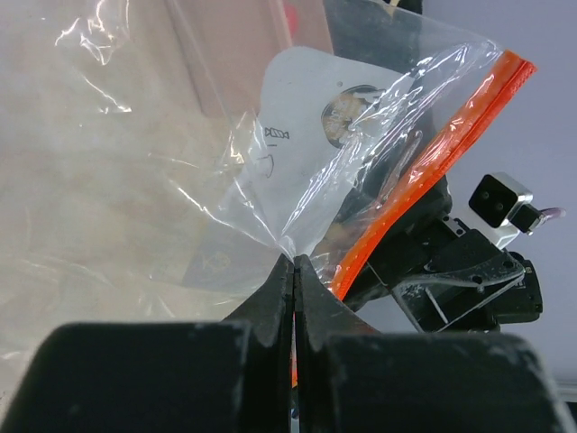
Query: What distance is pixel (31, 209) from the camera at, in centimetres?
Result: 24.7 cm
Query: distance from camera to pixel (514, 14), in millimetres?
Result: 658 mm
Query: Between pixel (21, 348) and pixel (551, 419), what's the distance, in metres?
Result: 0.292 m
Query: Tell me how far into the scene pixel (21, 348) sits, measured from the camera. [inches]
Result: 9.0 in
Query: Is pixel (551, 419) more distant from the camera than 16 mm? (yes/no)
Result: yes
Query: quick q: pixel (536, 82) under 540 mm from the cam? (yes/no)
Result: no
